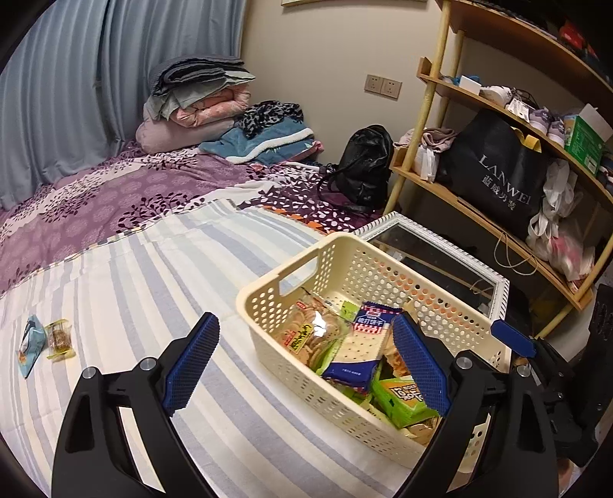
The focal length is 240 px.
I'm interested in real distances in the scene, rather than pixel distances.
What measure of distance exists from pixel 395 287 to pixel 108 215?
33.34 inches

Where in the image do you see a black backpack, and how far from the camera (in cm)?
(367,169), 77.3 cm

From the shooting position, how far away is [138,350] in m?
0.236

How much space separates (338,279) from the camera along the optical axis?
357 mm

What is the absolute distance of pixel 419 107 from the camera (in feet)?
2.416

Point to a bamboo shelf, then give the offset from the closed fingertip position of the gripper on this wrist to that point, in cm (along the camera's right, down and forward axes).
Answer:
(479,214), offset (48.9, -13.7, 39.0)

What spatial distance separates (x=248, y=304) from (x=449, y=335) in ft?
0.858

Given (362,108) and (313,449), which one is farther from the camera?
(362,108)

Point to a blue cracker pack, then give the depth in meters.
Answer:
(364, 340), 0.236 meters

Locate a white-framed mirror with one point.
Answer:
(441, 261)

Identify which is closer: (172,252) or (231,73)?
(172,252)

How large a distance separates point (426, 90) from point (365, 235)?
464 millimetres

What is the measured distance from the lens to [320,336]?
0.242 meters

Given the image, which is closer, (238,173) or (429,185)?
(429,185)

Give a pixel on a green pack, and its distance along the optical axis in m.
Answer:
(402, 398), 0.175 m

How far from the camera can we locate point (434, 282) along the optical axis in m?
0.453

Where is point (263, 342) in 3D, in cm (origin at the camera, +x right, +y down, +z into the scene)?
(-3.9, 8.7, 21.1)

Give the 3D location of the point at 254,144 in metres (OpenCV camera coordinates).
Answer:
(-0.241, -0.518, 1.050)

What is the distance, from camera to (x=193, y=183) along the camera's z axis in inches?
31.94

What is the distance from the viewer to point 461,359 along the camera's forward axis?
0.068m

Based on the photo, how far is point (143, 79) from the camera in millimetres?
881

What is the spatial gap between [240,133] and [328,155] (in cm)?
48.4

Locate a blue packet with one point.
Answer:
(28, 344)
